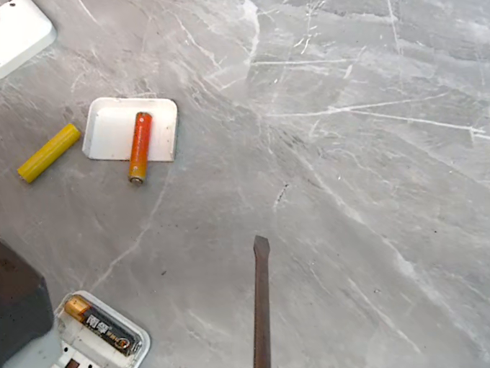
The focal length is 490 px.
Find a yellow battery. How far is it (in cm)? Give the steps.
Position in the image: (49, 154)
Endpoints: (21, 178), (76, 128)
Span in pixels = √((76 - 21)² + (178 - 128)²) = 74 px
True span ≈ 4.3 cm
Depth = focal length · true span / span in pixels = 490 · 4.3 / 74 = 28.5 cm
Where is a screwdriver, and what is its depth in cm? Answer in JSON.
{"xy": [261, 325], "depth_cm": 14.7}
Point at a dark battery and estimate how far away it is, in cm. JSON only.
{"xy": [101, 328], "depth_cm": 26.0}
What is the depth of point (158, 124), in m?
0.312
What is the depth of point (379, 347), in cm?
26.5
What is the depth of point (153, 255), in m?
0.284
